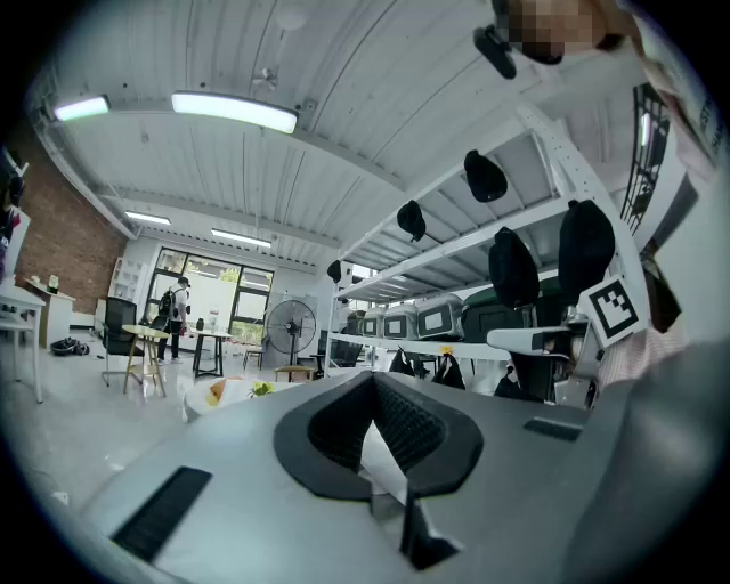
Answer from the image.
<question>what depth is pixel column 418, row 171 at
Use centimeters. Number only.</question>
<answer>178.9</answer>
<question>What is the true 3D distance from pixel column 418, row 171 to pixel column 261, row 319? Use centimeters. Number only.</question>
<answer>489.8</answer>
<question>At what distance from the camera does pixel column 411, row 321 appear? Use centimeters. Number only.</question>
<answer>103.9</answer>
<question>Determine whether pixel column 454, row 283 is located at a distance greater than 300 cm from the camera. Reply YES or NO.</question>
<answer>NO</answer>
